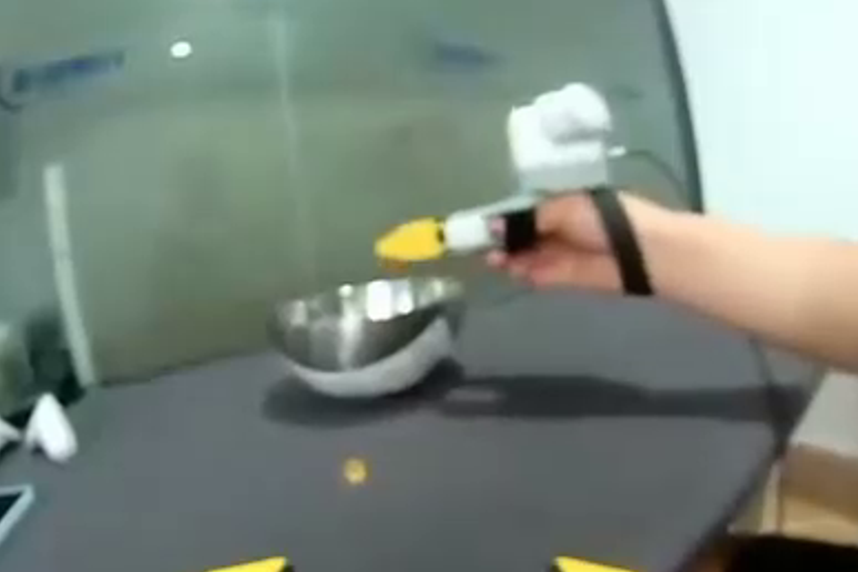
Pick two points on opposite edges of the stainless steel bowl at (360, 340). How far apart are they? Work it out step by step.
Actual size ≈ 15.7 cm
Edges: (281, 352), (459, 326)
Apparent size = √((459 - 281)² + (352 - 326)²) = 180 px
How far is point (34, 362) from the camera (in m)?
0.57
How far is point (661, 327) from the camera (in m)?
0.53
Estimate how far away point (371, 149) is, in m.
0.82
